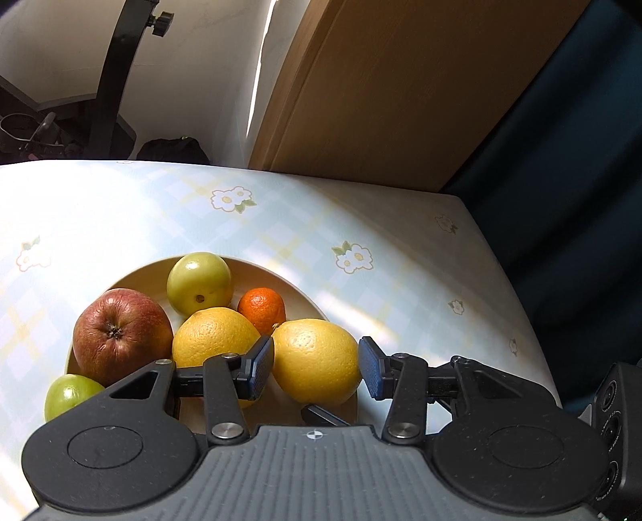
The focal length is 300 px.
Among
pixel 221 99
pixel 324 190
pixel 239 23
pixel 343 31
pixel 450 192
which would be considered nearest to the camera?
pixel 343 31

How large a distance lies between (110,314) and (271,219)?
7.51 inches

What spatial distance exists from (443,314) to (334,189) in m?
0.197

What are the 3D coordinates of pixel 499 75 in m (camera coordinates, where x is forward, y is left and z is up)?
(0.279, -0.244, 0.260)

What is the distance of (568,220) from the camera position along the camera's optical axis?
0.345 m

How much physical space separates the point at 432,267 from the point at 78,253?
0.375 m

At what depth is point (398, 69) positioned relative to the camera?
26.4 centimetres

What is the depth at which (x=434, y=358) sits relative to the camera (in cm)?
27.2

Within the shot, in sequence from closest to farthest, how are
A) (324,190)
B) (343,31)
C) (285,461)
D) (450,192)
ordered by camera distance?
(285,461) < (343,31) < (324,190) < (450,192)

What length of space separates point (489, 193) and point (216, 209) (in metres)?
0.447

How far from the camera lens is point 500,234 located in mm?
459

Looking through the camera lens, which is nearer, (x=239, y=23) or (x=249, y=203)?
(x=249, y=203)

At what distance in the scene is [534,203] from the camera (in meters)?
0.392

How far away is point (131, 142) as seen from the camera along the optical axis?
57.1cm

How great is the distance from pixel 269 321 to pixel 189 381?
0.105 meters

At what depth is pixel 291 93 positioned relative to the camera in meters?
0.277

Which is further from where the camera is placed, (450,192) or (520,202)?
(450,192)

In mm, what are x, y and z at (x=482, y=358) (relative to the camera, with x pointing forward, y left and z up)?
(296, -192, -101)

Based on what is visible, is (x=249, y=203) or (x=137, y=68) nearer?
(x=249, y=203)

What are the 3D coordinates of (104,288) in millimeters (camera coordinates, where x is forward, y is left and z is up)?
(191, 164, -14)

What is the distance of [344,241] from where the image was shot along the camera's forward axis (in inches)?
12.37

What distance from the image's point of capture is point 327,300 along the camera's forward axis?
0.869ft

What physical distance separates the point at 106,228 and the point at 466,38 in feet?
1.382
